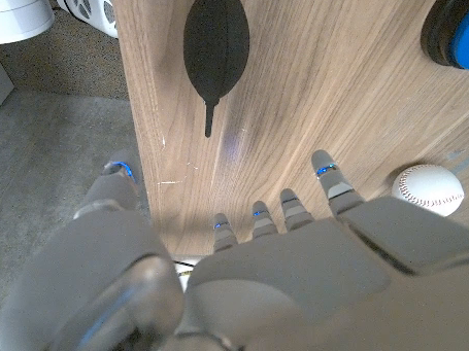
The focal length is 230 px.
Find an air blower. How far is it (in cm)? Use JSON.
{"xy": [215, 44], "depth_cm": 16.9}
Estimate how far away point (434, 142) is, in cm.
30.1
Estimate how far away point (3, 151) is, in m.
1.000
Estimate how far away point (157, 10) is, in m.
0.189
